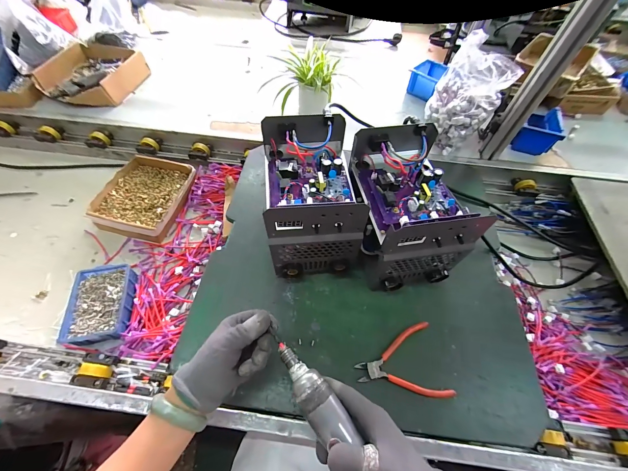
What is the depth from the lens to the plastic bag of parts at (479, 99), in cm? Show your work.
Opposite edges: (507, 57), (441, 153)
Real size across the line of sight: about 29.4 cm
Size in pixels = sqrt((507 - 441)^2 + (153 - 57)^2) = 116 px
Focal length: about 270 px
Distance = focal length * real size / size in pixels = 270 * 29.4 / 116 = 68.4 cm
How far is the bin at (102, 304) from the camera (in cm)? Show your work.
Opposite edges: (129, 265), (57, 343)
Real size across the line of sight: about 21.1 cm
Size in pixels = sqrt((129 - 57)^2 + (343 - 265)^2) = 106 px
Distance = focal length * real size / size in pixels = 270 * 21.1 / 106 = 53.7 cm
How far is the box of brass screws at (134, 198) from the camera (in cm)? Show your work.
Opposite edges: (103, 187), (181, 209)
Real size across the line of sight: about 20.7 cm
Size in pixels = sqrt((181 - 103)^2 + (209 - 187)^2) = 81 px
Distance = focal length * real size / size in pixels = 270 * 20.7 / 81 = 69.0 cm
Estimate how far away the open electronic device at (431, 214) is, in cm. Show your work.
Opposite edges: (408, 117), (408, 282)
Real size across the line of sight: about 30.1 cm
Size in pixels = 282 - 117 = 165 px
Distance = focal length * real size / size in pixels = 270 * 30.1 / 165 = 49.3 cm
